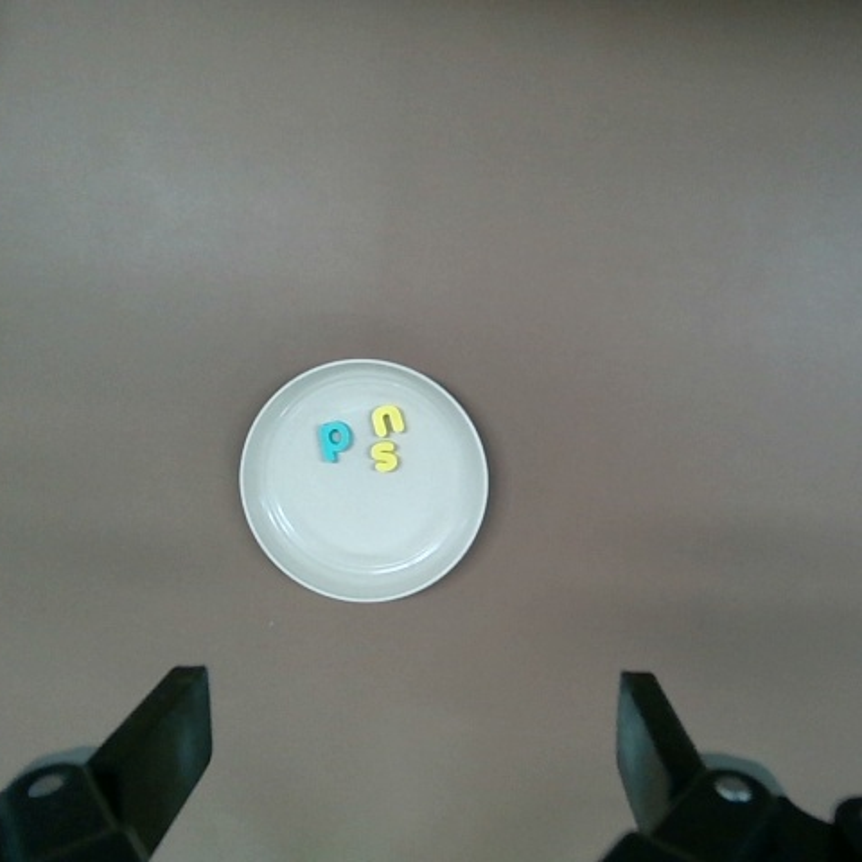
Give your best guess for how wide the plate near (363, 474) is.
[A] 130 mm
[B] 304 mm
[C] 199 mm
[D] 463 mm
C

